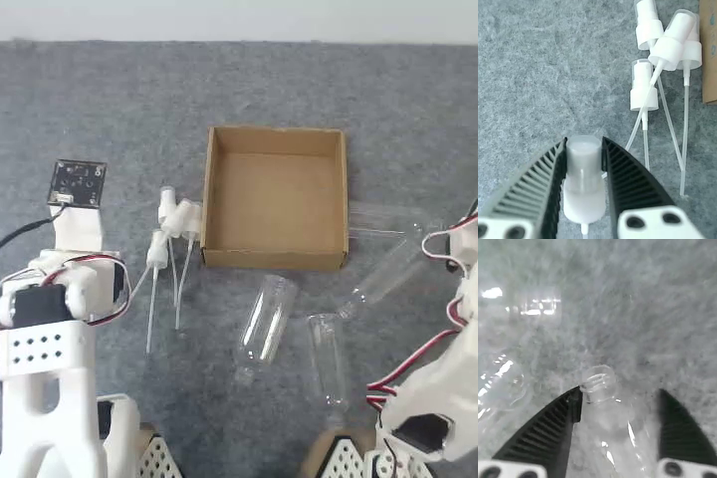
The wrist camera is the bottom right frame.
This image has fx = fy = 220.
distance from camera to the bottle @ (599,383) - 14.1 centimetres
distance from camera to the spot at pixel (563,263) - 11.7 centimetres
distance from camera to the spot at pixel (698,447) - 8.4 centimetres
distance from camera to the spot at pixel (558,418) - 10.4 centimetres
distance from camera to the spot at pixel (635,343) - 13.1 centimetres
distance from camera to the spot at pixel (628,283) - 11.8 centimetres
